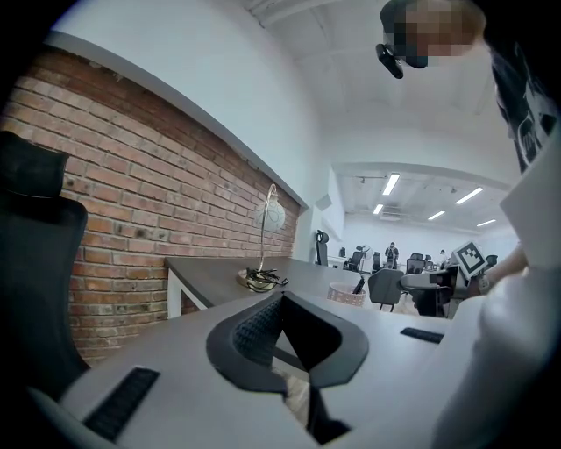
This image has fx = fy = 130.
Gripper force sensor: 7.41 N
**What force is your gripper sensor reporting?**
My gripper force sensor reads 7.41 N.

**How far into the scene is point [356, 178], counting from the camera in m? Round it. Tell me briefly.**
Maybe 3.5 m.

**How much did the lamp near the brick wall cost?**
I can't tell the lamp's price from a photo.

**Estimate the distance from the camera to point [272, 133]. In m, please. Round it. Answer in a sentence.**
Its depth is about 0.9 m.

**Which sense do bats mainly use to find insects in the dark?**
Bats mainly use hearing, listening for the echoes of their own calls.

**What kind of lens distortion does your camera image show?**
Wide-angle fisheye distortion

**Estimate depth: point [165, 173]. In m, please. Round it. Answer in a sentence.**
The camera is 0.5 m from point [165, 173].

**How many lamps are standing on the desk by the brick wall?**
There is one lamp on the desk.

